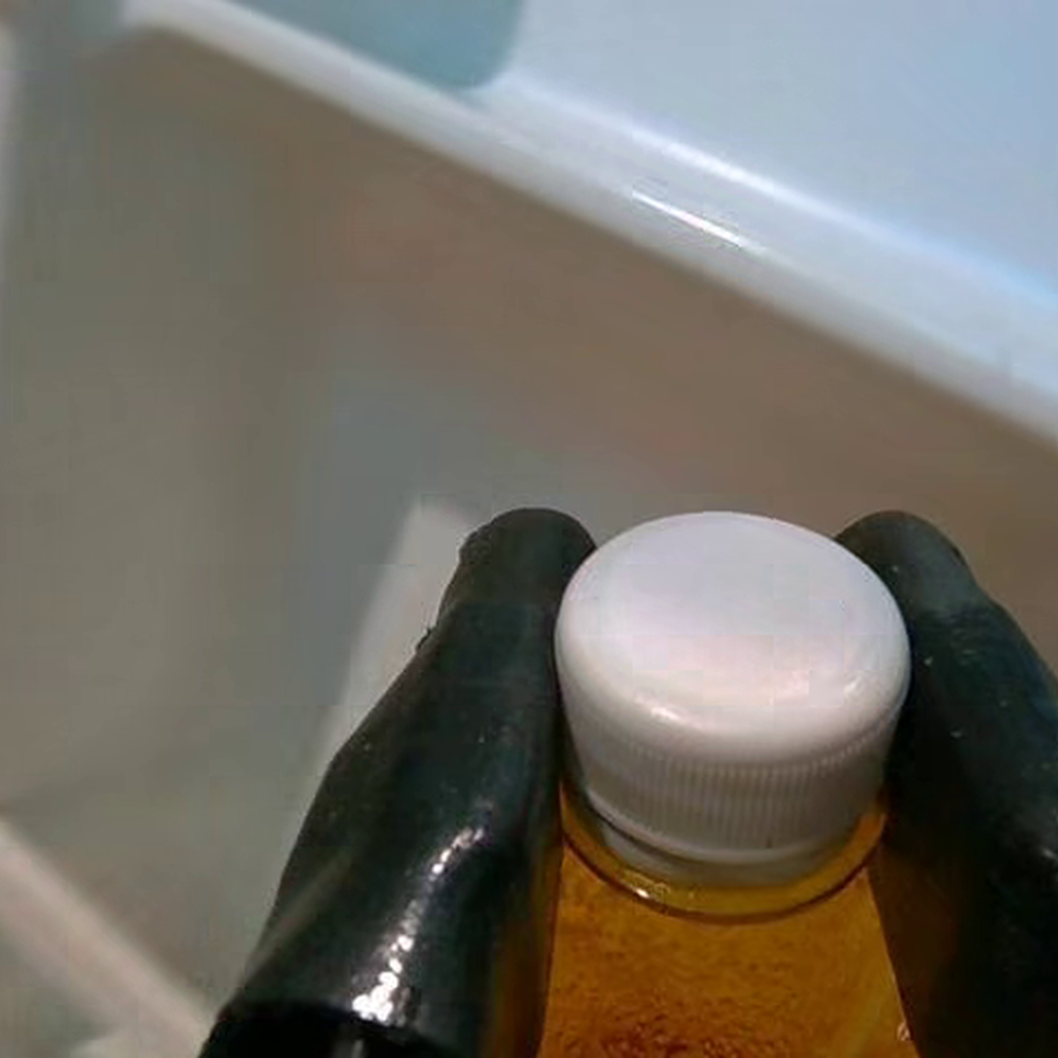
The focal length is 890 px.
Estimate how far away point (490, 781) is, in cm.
5.8
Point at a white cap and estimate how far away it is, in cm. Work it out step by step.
Position in the image: (732, 651)
Edge pixels: (732, 514), (732, 882)
Size in pixels = 882 − 514 = 368 px
Physical size ≈ 3.0 cm
Distance from the camera = focal length × physical size ÷ size in pixels = 890 × 3.0 ÷ 368 = 7.3 cm
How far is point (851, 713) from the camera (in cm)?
6.4
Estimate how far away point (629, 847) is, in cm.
6.8
